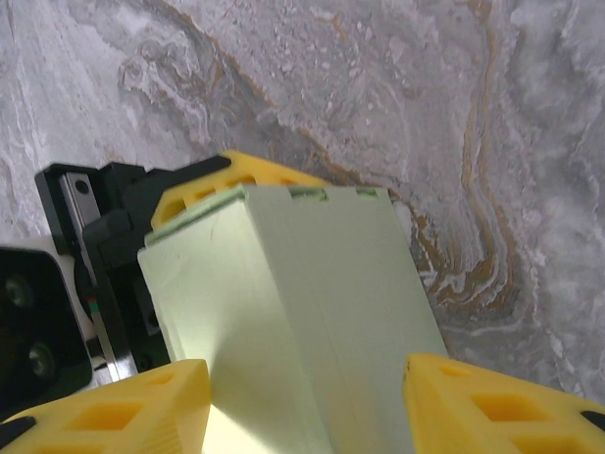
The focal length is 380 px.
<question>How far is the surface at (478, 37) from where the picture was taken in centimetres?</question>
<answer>15 centimeters.</answer>
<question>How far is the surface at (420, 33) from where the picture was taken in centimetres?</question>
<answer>16 centimeters.</answer>
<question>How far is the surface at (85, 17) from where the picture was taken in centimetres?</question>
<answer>29 centimeters.</answer>
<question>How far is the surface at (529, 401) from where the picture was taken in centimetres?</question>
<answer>7 centimeters.</answer>
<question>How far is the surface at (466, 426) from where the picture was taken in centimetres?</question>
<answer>6 centimeters.</answer>
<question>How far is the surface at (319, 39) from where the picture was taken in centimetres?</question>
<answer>18 centimeters.</answer>
